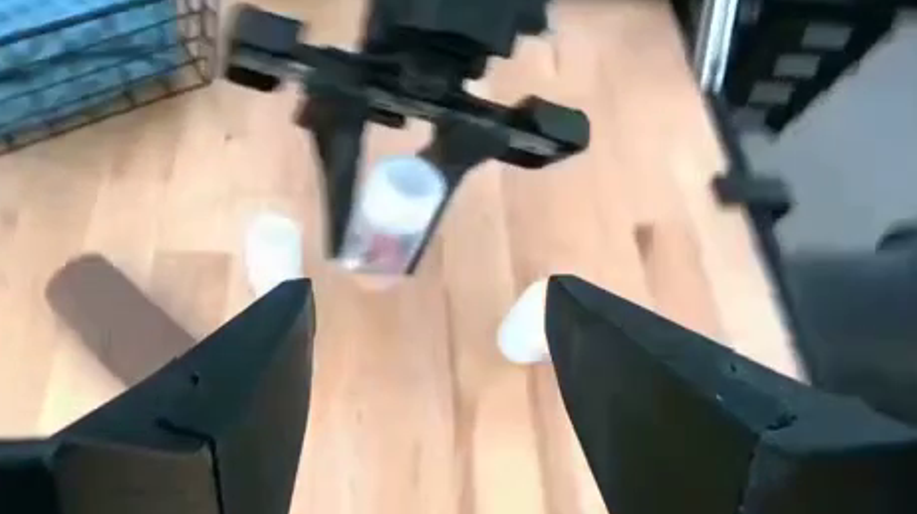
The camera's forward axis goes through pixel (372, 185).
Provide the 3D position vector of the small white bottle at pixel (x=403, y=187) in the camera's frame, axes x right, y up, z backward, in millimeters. [13, -1, -258]
